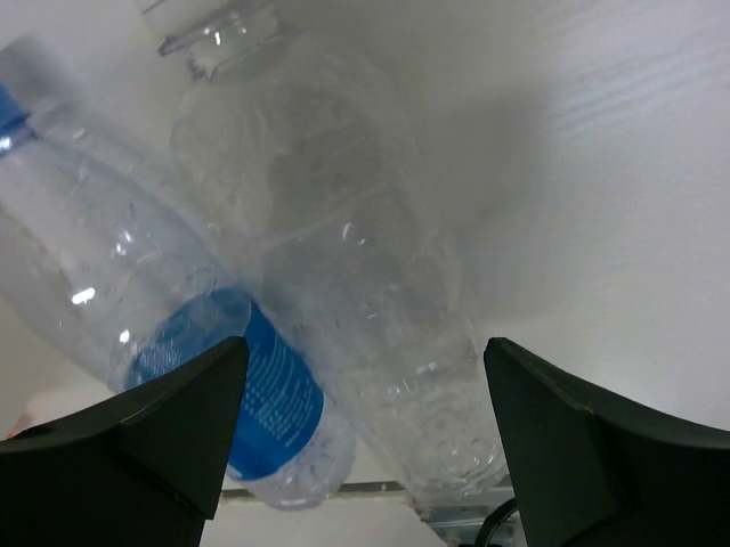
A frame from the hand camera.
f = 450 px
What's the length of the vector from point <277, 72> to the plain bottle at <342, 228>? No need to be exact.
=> 6 centimeters
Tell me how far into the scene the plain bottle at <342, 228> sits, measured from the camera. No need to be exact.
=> 17 centimeters
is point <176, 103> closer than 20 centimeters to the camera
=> Yes
